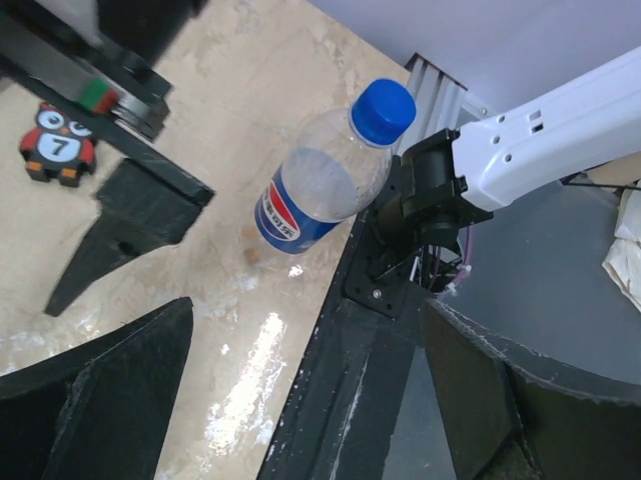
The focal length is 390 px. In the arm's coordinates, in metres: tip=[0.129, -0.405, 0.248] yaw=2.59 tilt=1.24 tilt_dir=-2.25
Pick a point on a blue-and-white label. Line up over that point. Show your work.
Blue-and-white label: at (285, 227)
Spot straight below the gripper: (220, 359)
Offset right in the image: about 0.025 m
Offset up in the image: about 0.088 m
Image right, in the arm's axes = (cos(yaw), sin(yaw)) = (cos(2.59), sin(2.59)) = (-0.852, 0.524)
Image up, in the arm's axes = (-sin(yaw), cos(yaw)) = (-0.524, -0.852)
Move = offset right * image right + offset up * image up = 0.025 * (-0.852, 0.524) + 0.088 * (-0.524, -0.852) = (-0.067, -0.062) m
New position = tip + move = (0.129, -0.405) + (-0.067, -0.062) = (0.062, -0.467) m
Distance to move = sqrt((-0.067)^2 + (-0.062)^2) = 0.091 m
Already lined up (within 0.02 m)? 0.091 >= 0.02, so no
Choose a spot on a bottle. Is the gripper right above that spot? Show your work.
Bottle: at (335, 170)
Spot straight below the gripper: (220, 359)
Offset right in the image: about 0.032 m
Offset up in the image: about 0.095 m
Image right, in the arm's axes = (cos(yaw), sin(yaw)) = (cos(2.59), sin(2.59)) = (-0.852, 0.524)
Image up, in the arm's axes = (-sin(yaw), cos(yaw)) = (-0.524, -0.852)
Move = offset right * image right + offset up * image up = 0.032 * (-0.852, 0.524) + 0.095 * (-0.524, -0.852) = (-0.077, -0.064) m
New position = tip + move = (0.129, -0.405) + (-0.077, -0.064) = (0.052, -0.469) m
Distance to move = sqrt((-0.077)^2 + (-0.064)^2) = 0.100 m
Lined up (within 0.02 m)? 0.100 >= 0.02, so no
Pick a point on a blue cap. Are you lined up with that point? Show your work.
Blue cap: at (384, 110)
Spot straight below the gripper: (220, 359)
Offset right in the image: about 0.037 m
Offset up in the image: about 0.102 m
Image right, in the arm's axes = (cos(yaw), sin(yaw)) = (cos(2.59), sin(2.59)) = (-0.852, 0.524)
Image up, in the arm's axes = (-sin(yaw), cos(yaw)) = (-0.524, -0.852)
Move = offset right * image right + offset up * image up = 0.037 * (-0.852, 0.524) + 0.102 * (-0.524, -0.852) = (-0.085, -0.068) m
New position = tip + move = (0.129, -0.405) + (-0.085, -0.068) = (0.044, -0.473) m
Distance to move = sqrt((-0.085)^2 + (-0.068)^2) = 0.109 m
Lined up (within 0.02 m)? 0.109 >= 0.02, so no
